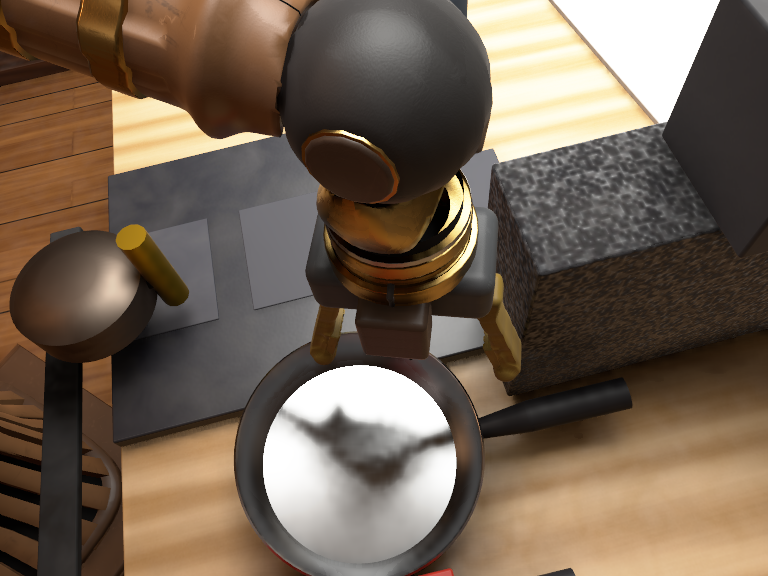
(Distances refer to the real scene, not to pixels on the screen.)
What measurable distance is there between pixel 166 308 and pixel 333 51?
411 mm

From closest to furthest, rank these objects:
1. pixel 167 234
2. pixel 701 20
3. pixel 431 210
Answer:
1. pixel 431 210
2. pixel 167 234
3. pixel 701 20

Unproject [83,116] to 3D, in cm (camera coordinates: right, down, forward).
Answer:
(-84.7, -48.4, 175.8)

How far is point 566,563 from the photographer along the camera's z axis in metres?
0.432

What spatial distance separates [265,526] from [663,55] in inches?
23.37

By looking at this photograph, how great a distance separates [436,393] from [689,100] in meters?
0.263

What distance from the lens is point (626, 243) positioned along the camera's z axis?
1.092ft

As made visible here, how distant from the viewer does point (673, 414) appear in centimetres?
47.5

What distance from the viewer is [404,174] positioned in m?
0.193

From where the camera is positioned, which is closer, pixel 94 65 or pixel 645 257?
pixel 94 65

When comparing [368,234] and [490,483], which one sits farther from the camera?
[490,483]

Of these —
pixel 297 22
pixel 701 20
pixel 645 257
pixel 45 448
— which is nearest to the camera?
pixel 297 22

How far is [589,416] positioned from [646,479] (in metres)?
0.077

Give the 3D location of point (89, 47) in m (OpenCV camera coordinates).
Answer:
(-0.095, -0.077, 0.201)

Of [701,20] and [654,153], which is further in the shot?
[701,20]

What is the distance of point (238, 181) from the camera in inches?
23.90

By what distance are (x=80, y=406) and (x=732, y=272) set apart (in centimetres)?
49.6

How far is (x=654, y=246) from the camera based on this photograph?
0.332 meters

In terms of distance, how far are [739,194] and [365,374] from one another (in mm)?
288

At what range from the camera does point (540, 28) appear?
0.697 meters

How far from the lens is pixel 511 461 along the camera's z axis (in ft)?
1.537

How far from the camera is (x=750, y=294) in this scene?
1.400ft

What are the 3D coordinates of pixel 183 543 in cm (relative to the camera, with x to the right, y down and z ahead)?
(-14.8, 18.8, 46.0)
